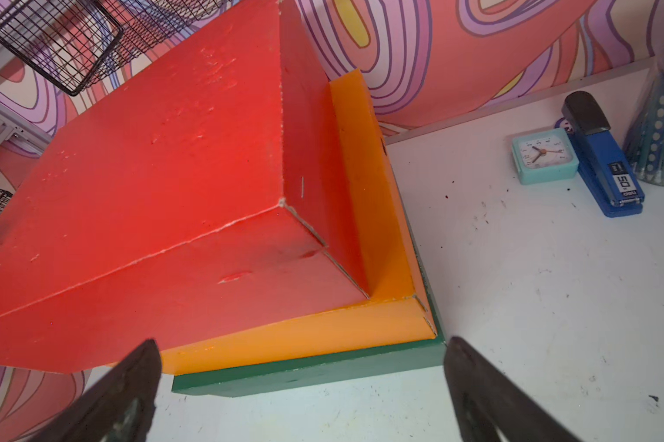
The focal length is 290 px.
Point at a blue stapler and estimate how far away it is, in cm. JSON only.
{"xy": [612, 185], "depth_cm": 34.2}
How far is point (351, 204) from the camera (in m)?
0.241
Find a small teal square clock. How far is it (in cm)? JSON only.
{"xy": [543, 151], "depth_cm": 40.8}
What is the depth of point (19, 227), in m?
0.256
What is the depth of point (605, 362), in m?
0.295
